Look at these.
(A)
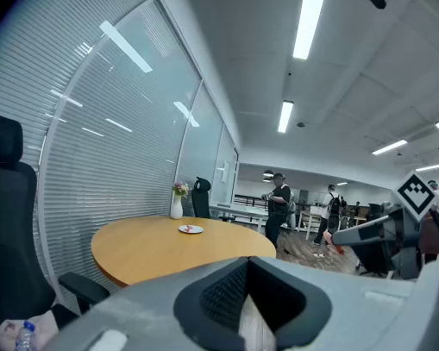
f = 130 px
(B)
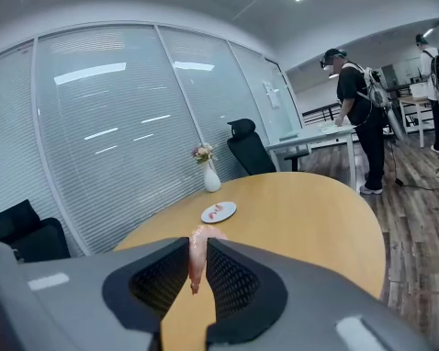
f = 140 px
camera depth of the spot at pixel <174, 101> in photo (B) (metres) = 1.0
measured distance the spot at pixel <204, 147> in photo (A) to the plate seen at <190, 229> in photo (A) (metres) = 1.4
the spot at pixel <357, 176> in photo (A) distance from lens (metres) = 3.1
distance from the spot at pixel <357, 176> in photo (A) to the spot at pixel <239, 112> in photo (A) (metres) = 4.6
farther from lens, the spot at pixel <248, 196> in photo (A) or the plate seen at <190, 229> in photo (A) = spot at pixel <248, 196> in photo (A)
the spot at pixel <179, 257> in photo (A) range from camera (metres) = 0.4
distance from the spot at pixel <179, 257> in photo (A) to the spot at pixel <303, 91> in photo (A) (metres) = 3.8
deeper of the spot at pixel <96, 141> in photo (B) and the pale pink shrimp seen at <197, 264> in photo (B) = spot at pixel <96, 141> in photo (B)
